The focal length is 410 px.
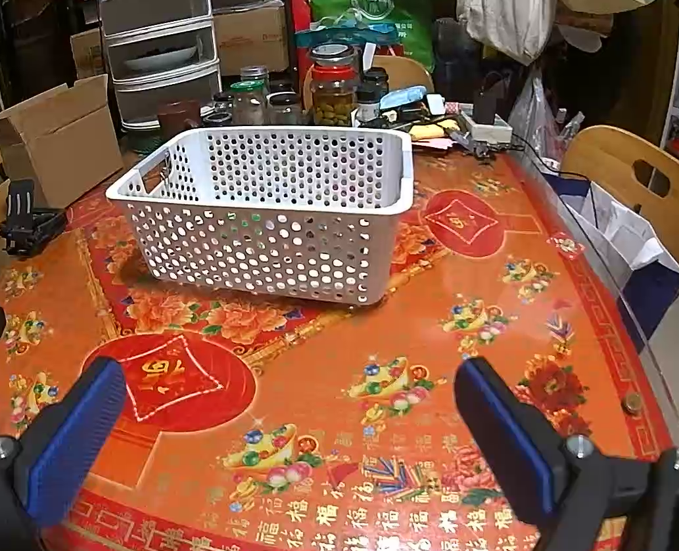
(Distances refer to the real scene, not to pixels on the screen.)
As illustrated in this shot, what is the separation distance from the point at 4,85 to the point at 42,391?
2.970ft

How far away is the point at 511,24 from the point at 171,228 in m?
0.837

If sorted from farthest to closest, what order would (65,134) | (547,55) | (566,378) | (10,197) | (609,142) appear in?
(547,55), (609,142), (65,134), (10,197), (566,378)

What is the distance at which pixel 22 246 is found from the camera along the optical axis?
45.8 cm

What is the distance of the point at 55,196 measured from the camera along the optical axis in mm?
541

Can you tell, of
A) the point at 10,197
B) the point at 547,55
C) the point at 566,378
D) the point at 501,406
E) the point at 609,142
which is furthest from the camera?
the point at 547,55

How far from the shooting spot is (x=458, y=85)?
1.142 metres

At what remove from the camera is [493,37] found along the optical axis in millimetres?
770

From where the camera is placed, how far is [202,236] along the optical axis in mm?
360

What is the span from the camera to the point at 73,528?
0.211 meters

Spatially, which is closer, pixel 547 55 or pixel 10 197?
pixel 10 197

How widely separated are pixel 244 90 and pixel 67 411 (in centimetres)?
64.8

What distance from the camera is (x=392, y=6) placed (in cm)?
97.1

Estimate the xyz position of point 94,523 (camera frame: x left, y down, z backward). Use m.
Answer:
(0.174, 0.193, -0.219)

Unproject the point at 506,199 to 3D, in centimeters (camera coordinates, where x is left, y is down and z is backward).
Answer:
(-25.9, -11.0, -57.6)

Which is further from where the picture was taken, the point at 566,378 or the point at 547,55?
the point at 547,55

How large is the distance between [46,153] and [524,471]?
0.701m

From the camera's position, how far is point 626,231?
2.002 ft

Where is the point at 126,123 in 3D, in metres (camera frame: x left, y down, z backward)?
(0.435, -0.312, -0.705)

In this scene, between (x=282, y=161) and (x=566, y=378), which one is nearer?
(x=566, y=378)

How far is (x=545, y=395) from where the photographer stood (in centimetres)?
31.7

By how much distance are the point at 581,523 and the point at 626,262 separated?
593mm

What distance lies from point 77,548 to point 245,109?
656mm
